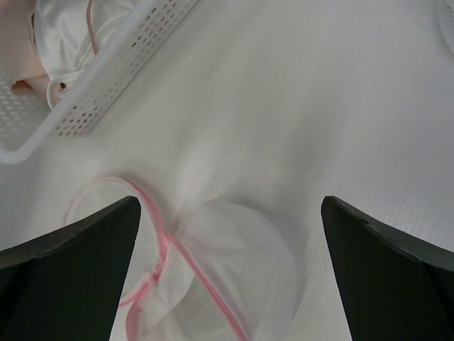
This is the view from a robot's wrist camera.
**Question:** How far must the end effector move forward until its tips are level with the white plastic basket at (18,121)?
**Answer:** 0.198 meters

**Question:** What lateral offset separates the white plastic basket at (18,121) from the gripper's fingertips?
**Answer:** 0.265 meters left

